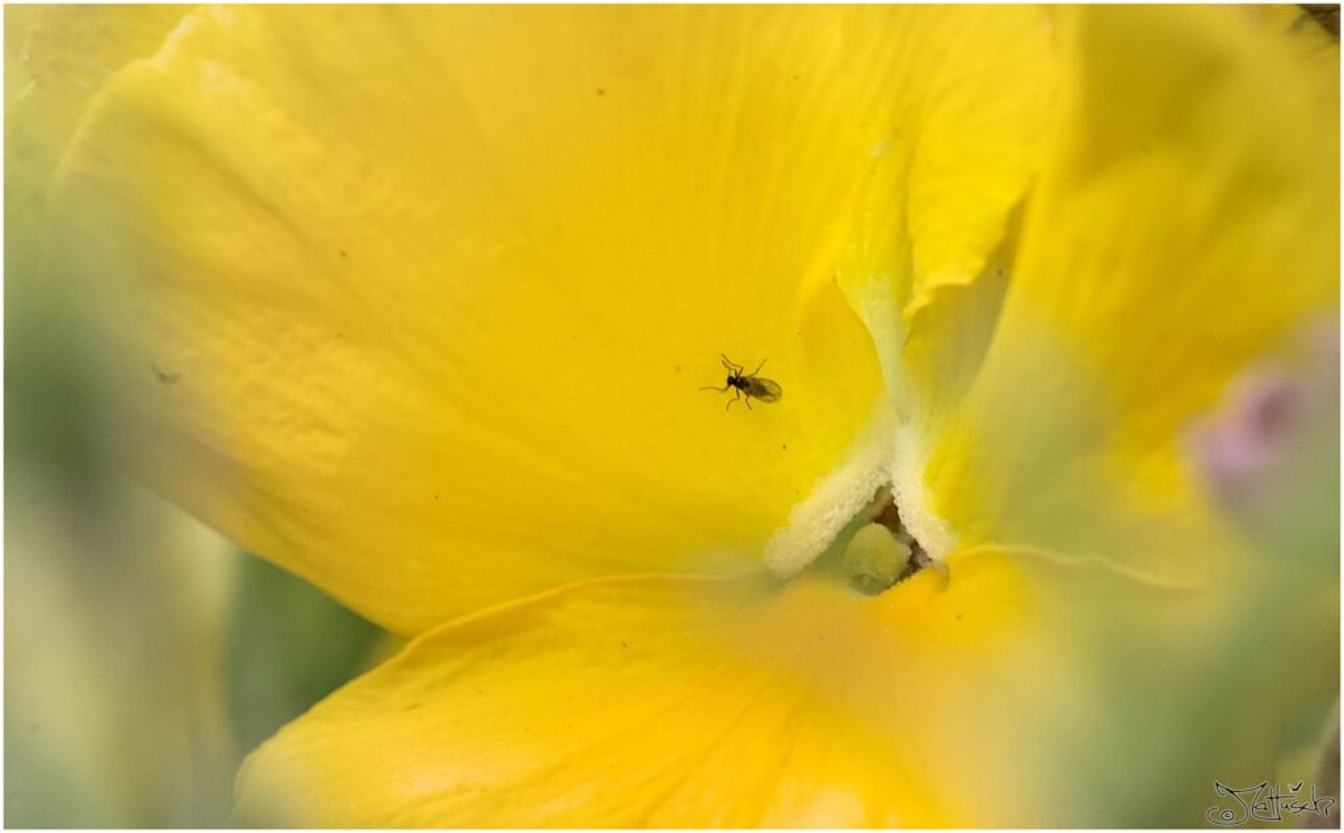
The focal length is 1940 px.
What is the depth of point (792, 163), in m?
0.066
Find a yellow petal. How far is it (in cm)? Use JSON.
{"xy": [952, 201], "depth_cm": 6.5}
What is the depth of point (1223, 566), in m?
0.064
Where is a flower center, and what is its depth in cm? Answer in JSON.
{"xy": [882, 548], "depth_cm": 7.1}
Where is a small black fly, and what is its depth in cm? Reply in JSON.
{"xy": [747, 385], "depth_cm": 6.8}
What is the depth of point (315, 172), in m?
0.065
